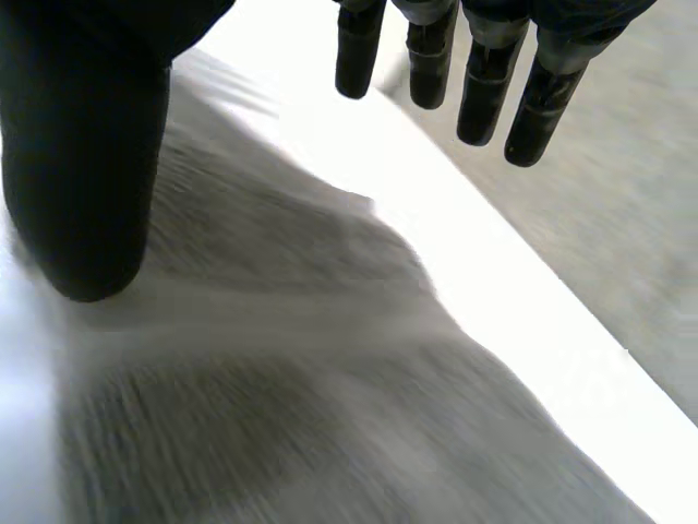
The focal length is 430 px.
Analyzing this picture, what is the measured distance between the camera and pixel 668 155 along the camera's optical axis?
544 mm

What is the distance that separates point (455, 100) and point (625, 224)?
360 millimetres

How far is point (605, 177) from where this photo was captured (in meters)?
0.592

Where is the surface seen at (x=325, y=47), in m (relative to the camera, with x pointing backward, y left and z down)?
(-0.740, 0.034, -0.365)

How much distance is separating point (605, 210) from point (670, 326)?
0.169 m

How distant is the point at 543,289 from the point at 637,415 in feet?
0.536

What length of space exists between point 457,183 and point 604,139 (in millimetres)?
208

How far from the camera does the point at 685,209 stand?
0.526 m

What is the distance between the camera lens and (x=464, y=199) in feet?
2.015

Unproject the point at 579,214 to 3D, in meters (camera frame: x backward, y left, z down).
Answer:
(-0.611, -0.335, -0.063)

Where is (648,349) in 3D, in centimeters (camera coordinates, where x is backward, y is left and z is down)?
(-53.8, -38.4, 11.6)

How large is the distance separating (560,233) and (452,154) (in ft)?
0.784

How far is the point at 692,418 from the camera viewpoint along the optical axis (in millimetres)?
499

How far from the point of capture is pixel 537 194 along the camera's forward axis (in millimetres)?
656

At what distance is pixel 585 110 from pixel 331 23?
16.67 inches

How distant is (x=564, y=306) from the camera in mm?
528

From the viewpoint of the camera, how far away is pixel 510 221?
0.680m

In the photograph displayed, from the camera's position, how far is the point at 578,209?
24.12 inches
